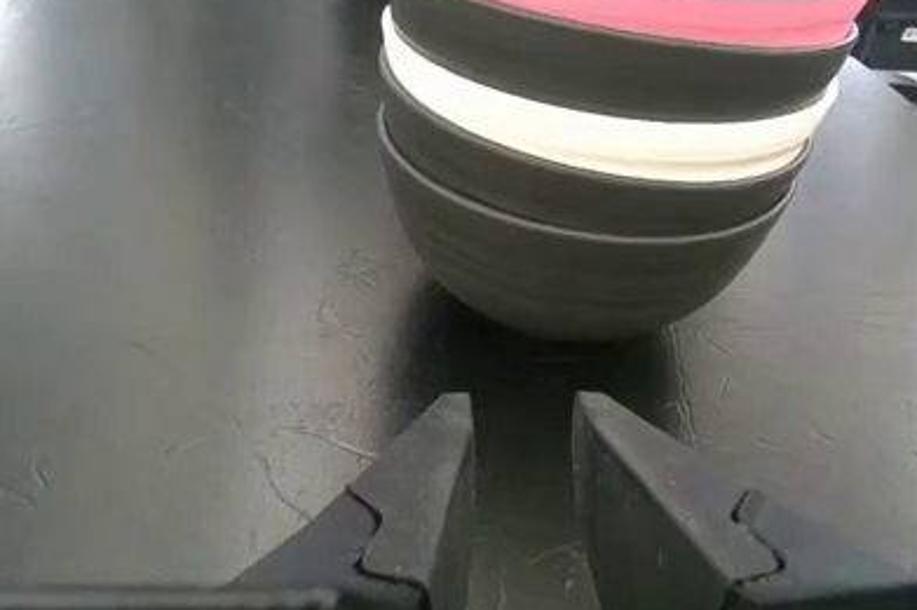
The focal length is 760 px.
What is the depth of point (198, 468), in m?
0.234
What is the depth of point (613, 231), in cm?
22.4
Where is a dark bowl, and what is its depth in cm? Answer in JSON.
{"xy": [561, 62], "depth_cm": 20.4}
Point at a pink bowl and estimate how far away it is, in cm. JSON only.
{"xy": [770, 1], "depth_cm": 19.1}
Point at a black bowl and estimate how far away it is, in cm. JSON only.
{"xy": [587, 200], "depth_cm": 21.9}
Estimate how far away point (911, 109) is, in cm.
51.8
